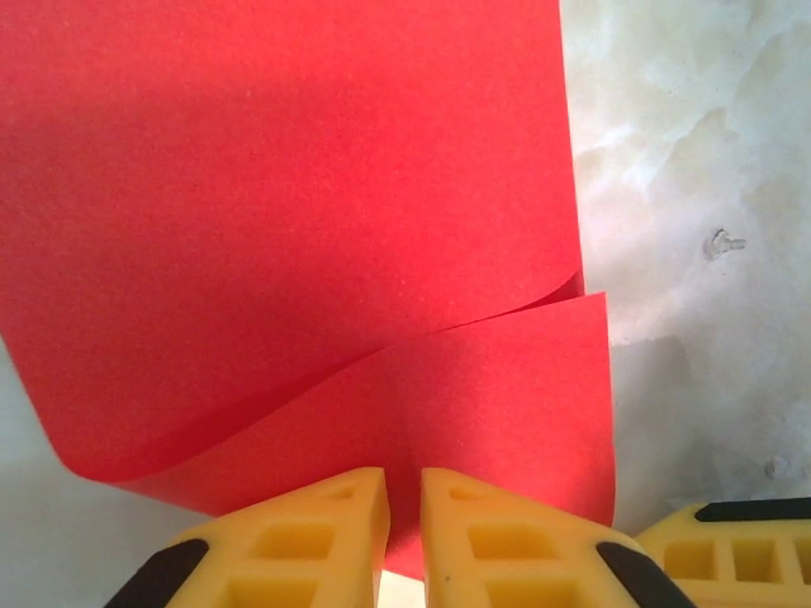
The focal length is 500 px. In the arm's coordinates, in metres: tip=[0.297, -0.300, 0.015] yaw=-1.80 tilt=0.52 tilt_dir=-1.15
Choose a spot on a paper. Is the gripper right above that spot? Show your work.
Paper: pixel (317, 190)
Spot straight below the gripper: (401, 490)
Gap right in the image: about -0.015 m
Gap up in the image: about 0.054 m
Image right, in the arm's axes = (cos(yaw), sin(yaw)) = (cos(-1.80), sin(-1.80)) = (-0.227, -0.974)
Image up, in the arm's axes = (-sin(yaw), cos(yaw)) = (0.974, -0.227)
Move = gap right * image right + gap up * image up = -0.015 * (-0.227, -0.974) + 0.054 * (0.974, -0.227) = (0.056, 0.002) m
New position = tip + move = (0.297, -0.300) + (0.056, 0.002) = (0.353, -0.298) m
Distance to move = sqrt(0.056^2 + 0.002^2) = 0.056 m
Lined up (within 0.02 m)? 0.056 >= 0.02, so no
